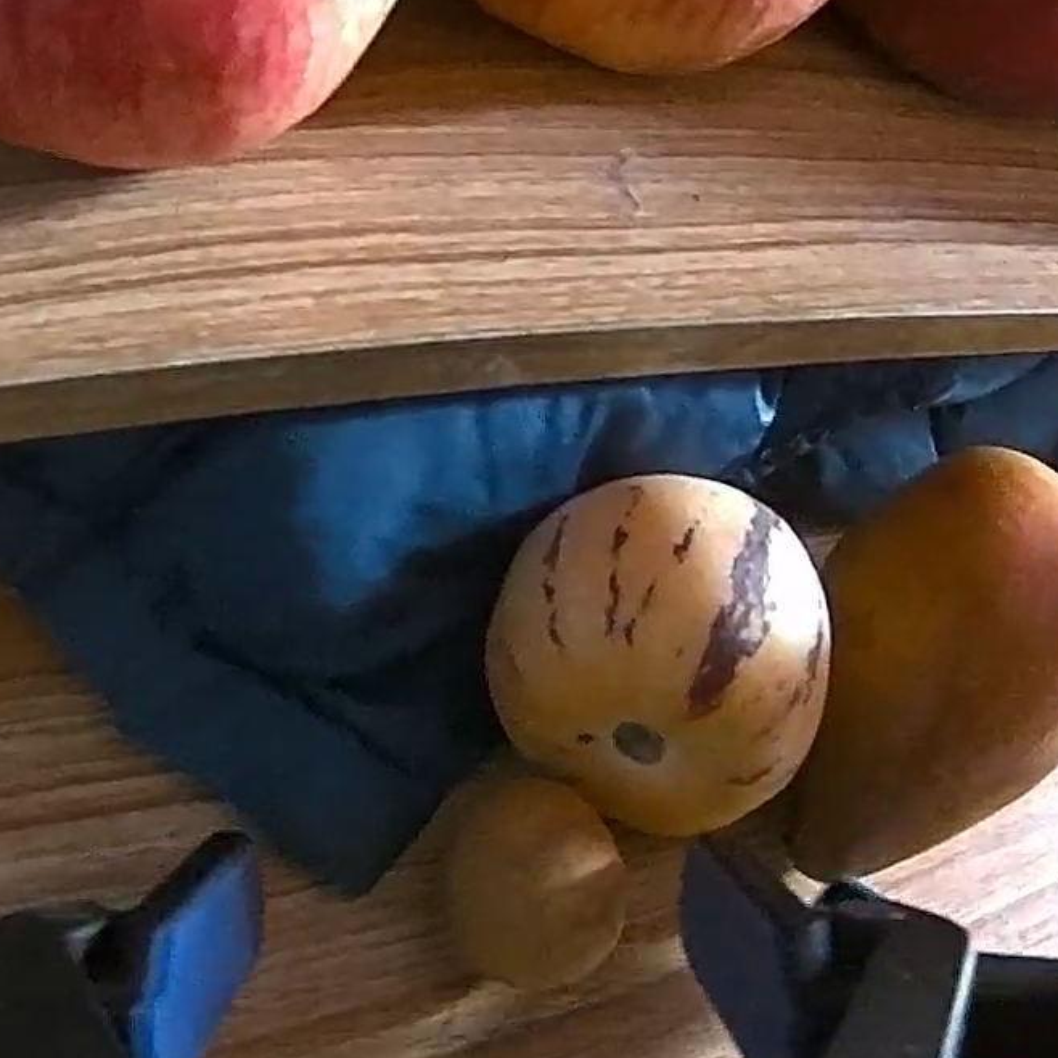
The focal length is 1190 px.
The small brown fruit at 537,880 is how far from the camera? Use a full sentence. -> The small brown fruit at 537,880 sits 15.5 cm from the camera.
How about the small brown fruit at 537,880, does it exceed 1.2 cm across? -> Yes.
